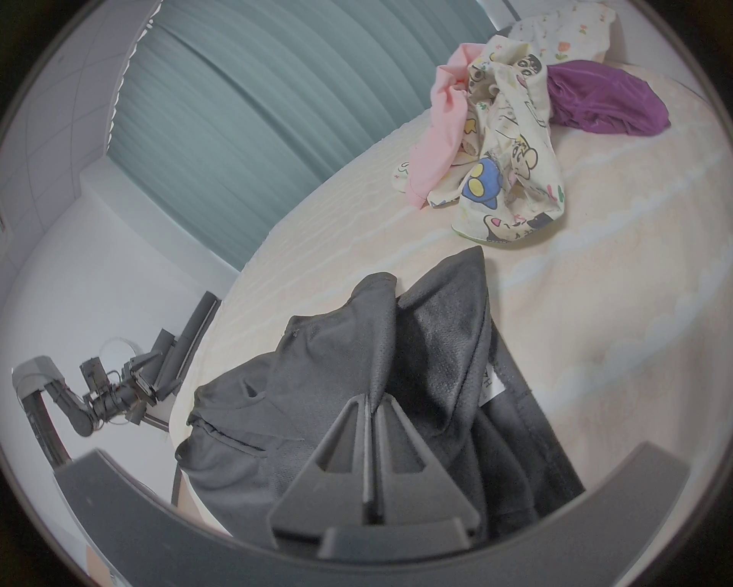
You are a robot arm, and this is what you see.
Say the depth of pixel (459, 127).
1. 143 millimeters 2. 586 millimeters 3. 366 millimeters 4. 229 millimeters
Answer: 1
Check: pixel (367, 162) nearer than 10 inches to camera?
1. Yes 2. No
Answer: 2
